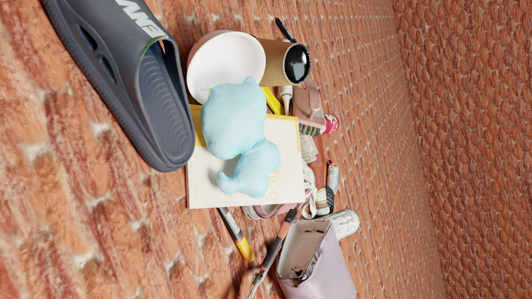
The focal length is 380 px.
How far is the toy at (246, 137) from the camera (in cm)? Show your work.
Edges: (225, 83), (255, 198)
Physical span parallel to the image plane ≈ 16.6 cm
Span in the image = √((255 - 225)² + (198 - 83)²) = 119 px
Depth = focal length · physical span / span in the image = 380 · 16.6 / 119 = 53.0 cm
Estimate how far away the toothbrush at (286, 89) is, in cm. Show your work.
Edges: (282, 39), (287, 115)
Physical span parallel to the image plane ≈ 15.4 cm
Span in the image = √((287 - 282)² + (115 - 39)²) = 76 px
Depth = focal length · physical span / span in the image = 380 · 15.4 / 76 = 77.0 cm
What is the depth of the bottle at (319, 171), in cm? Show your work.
Edges: (308, 135), (326, 214)
Physical span parallel to the image plane ≈ 17.6 cm
Span in the image = √((326 - 308)² + (214 - 135)²) = 81 px
Depth = focal length · physical span / span in the image = 380 · 17.6 / 81 = 82.6 cm
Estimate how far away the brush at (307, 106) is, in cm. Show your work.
Edges: (305, 81), (316, 136)
Physical span parallel to the image plane ≈ 11.3 cm
Span in the image = √((316 - 305)² + (136 - 81)²) = 56 px
Depth = focal length · physical span / span in the image = 380 · 11.3 / 56 = 76.7 cm
